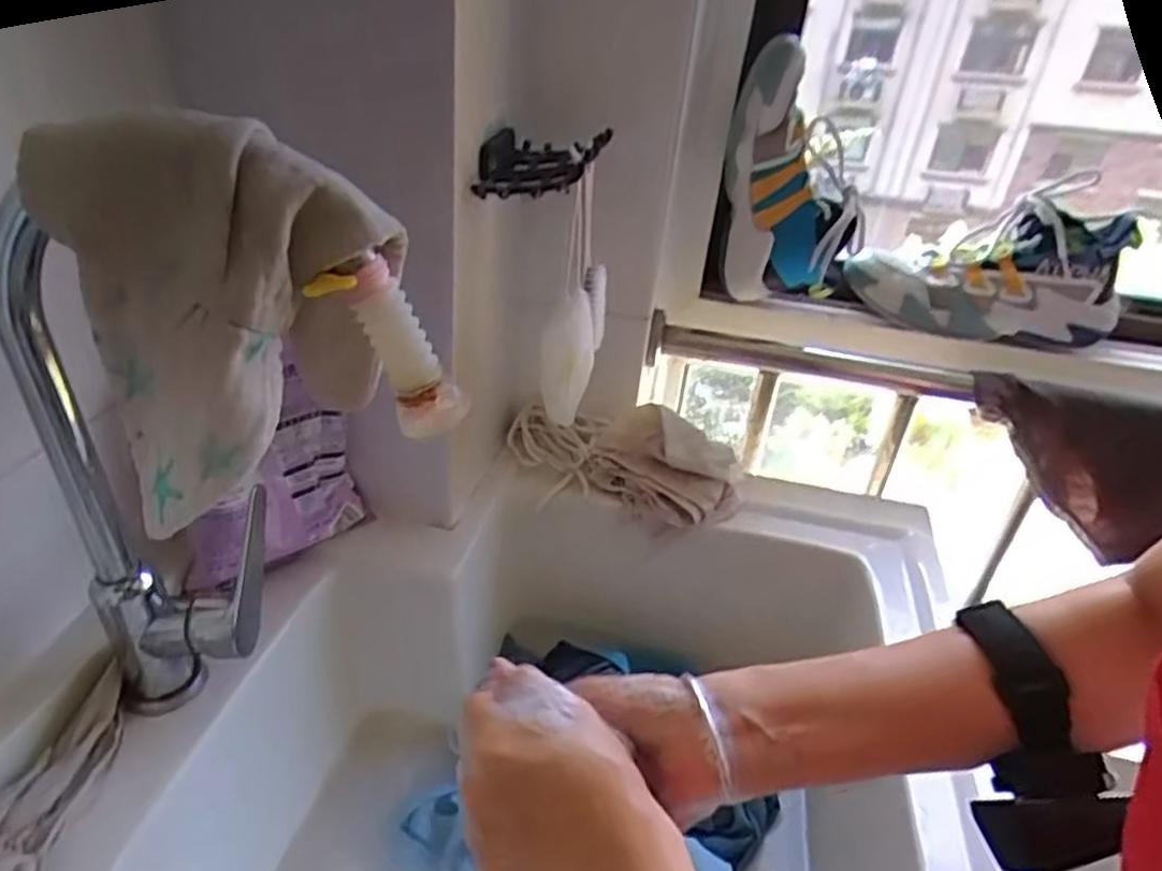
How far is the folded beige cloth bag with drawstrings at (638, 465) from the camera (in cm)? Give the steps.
Edges: (510, 426), (740, 501)
Real size across the view ~ 23.3 cm
Size in the image = sqrt((740 - 510)**2 + (501 - 426)**2) = 242 px
Focal length ~ 750 px
Depth = focal length * real size / size in the image = 750 * 23.3 / 242 = 72.2 cm
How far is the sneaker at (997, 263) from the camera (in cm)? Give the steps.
Edges: (868, 309), (1137, 212)
Real size across the view ~ 27.5 cm
Size in the image = sqrt((1137 - 868)**2 + (309 - 212)**2) = 286 px
Depth = focal length * real size / size in the image = 750 * 27.5 / 286 = 72.1 cm
